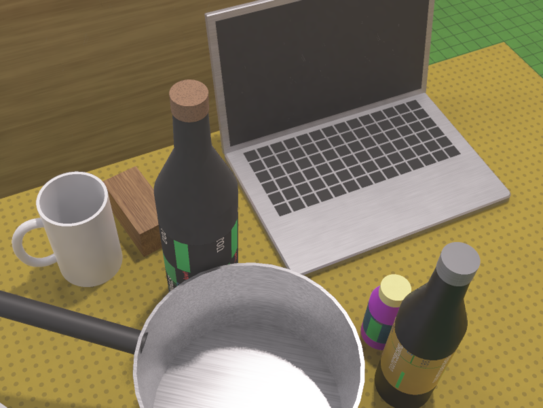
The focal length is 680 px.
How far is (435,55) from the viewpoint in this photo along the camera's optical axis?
7.666 ft

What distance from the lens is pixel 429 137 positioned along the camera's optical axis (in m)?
0.907

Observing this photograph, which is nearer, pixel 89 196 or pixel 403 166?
pixel 89 196

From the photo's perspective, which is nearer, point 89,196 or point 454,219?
point 89,196

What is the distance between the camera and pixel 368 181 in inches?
33.66

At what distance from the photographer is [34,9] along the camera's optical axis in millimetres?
986

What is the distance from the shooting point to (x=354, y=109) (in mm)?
926

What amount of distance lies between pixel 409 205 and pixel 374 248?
0.081 meters

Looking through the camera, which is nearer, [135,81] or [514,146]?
[514,146]

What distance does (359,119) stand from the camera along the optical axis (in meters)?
0.924

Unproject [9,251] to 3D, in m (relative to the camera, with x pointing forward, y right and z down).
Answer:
(0.785, -0.303, 0.055)

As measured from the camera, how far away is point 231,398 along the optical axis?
2.236 ft

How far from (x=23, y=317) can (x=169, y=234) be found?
145mm

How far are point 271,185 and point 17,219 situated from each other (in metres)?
0.308

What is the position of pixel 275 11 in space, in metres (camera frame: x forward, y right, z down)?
(0.789, 0.004, -0.223)

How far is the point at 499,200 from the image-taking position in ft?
2.779

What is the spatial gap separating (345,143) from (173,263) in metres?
0.336
